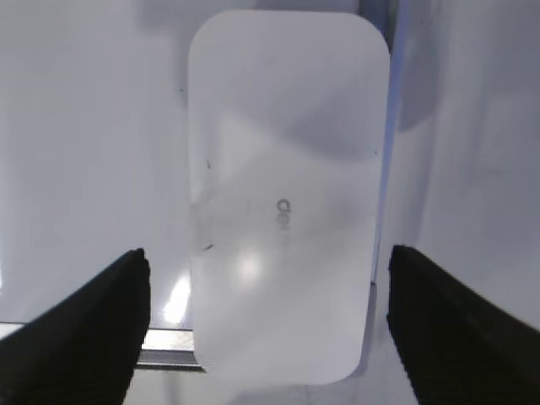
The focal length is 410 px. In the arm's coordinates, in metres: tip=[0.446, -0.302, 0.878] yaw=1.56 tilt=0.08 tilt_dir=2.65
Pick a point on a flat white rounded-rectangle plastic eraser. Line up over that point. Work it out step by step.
Flat white rounded-rectangle plastic eraser: at (287, 194)
Going straight down, the gripper lands at: (265, 248)
Error right in the image ≈ 0.008 m
Error up in the image ≈ 0.019 m
Image right, in the arm's axes = (cos(yaw), sin(yaw)) = (cos(1.56), sin(1.56)) = (0.011, 1.000)
Image up, in the arm's axes = (-sin(yaw), cos(yaw)) = (-1.000, 0.011)
Move = error right × image right + error up × image up = 0.008 × (0.011, 1.000) + 0.019 × (-1.000, 0.011) = (-0.019, 0.008) m
Target = tip + move = (0.446, -0.302) + (-0.019, 0.008) = (0.427, -0.294) m
Distance to move = √((-0.019)² + 0.008²) = 0.021 m
Lined up already (within 0.02 m)? 0.021 ≥ 0.02, so no
